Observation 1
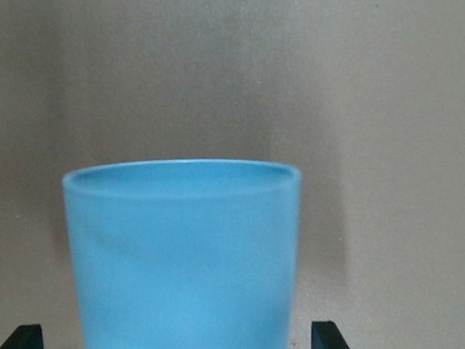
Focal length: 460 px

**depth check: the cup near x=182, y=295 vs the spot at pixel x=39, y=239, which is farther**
That's the spot at pixel x=39, y=239.

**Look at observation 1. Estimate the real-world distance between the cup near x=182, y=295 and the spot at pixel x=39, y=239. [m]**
About 0.095 m apart.

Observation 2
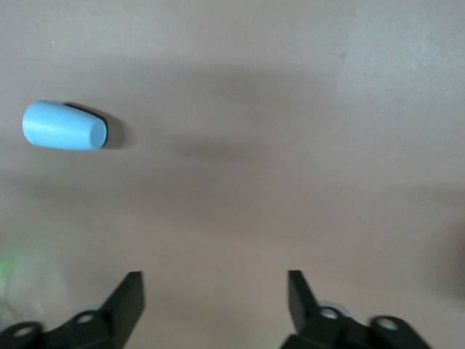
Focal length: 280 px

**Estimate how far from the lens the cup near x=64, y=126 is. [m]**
Its depth is about 0.446 m.

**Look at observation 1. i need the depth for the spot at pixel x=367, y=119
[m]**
That's 0.198 m.

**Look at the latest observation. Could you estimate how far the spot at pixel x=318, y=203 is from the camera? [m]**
I'd say 0.448 m.

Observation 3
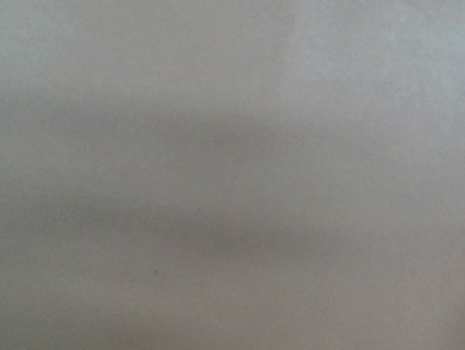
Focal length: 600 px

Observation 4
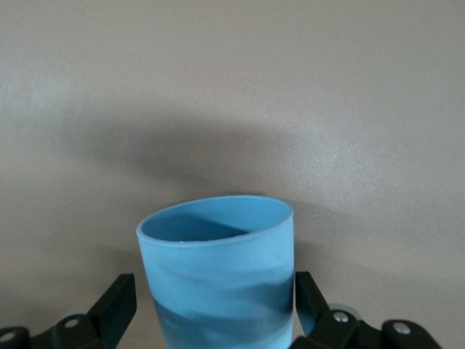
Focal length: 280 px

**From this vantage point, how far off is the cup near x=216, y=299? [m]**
The depth is 0.115 m.

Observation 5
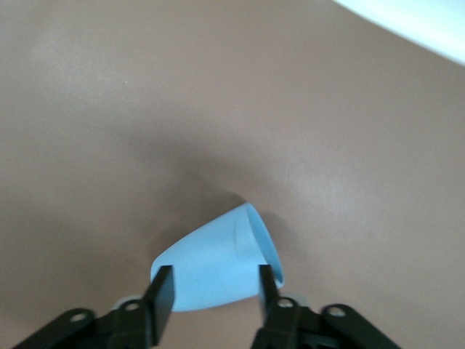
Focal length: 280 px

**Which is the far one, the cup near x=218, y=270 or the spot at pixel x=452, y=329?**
The spot at pixel x=452, y=329, I'd say.

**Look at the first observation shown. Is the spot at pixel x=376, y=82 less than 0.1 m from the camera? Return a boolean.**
False

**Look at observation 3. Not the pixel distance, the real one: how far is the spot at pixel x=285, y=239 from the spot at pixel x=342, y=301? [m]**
Around 0.078 m.

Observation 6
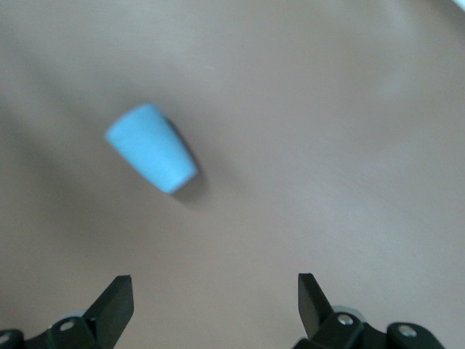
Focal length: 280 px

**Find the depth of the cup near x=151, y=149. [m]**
That's 0.350 m.

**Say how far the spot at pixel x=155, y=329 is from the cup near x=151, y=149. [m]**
Just about 0.288 m.

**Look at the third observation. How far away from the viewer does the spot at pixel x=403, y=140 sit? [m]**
Depth: 0.506 m.

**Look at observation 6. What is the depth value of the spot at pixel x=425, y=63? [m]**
Its depth is about 0.380 m.

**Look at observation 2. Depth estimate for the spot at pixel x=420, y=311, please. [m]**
Its depth is about 0.470 m.

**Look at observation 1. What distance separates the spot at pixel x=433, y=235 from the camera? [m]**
That's 0.197 m.

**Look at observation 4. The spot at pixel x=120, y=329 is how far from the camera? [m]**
I'd estimate 0.129 m.

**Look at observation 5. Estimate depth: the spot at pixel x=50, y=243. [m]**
Maybe 0.309 m.

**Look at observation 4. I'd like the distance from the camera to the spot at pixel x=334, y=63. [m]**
Somewhere near 0.171 m.

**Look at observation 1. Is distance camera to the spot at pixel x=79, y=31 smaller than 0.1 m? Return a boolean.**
False

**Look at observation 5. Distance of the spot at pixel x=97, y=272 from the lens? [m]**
Roughly 0.304 m.

